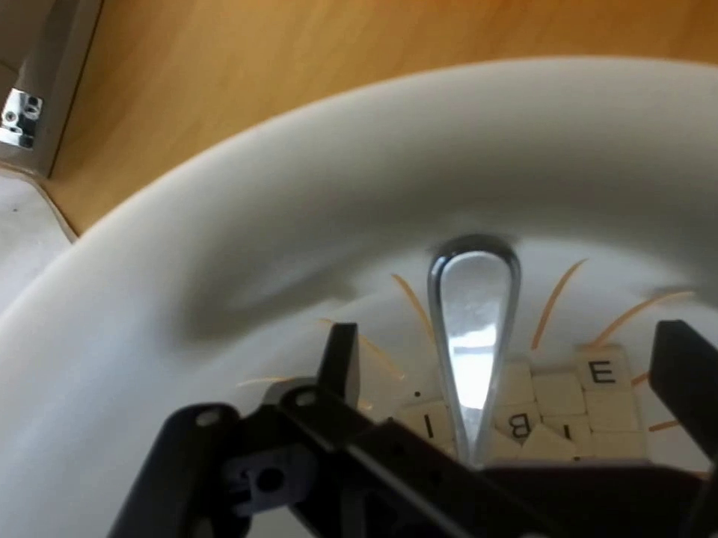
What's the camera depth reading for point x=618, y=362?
8.1 inches

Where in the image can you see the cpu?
I can't see the cpu here.

